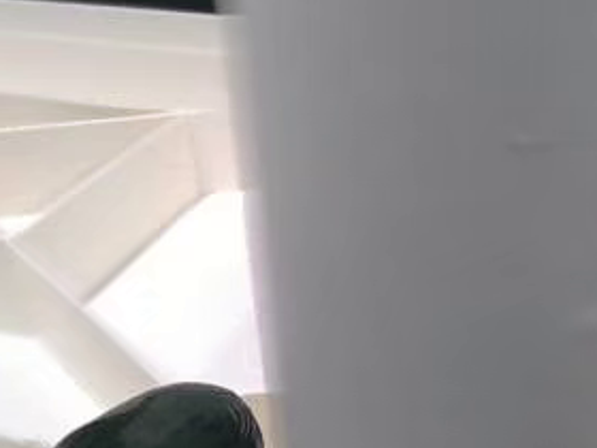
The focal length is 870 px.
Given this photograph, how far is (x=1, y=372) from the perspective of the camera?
22.1cm

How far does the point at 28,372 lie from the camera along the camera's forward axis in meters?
0.22

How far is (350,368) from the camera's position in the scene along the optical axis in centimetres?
6.8

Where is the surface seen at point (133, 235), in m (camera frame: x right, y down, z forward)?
(-0.051, 0.004, 0.284)

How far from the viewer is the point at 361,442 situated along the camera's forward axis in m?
0.07

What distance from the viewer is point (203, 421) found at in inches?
3.18

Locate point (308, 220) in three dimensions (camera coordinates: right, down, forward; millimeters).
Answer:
(1, 0, 66)

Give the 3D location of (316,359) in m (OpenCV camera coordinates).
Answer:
(0.002, 0.011, 0.070)

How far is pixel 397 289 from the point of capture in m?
0.06

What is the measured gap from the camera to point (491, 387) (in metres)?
0.06

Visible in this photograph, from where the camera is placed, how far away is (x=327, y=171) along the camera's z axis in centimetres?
6.3

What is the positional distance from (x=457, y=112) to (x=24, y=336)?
0.656 feet

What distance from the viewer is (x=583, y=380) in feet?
0.20
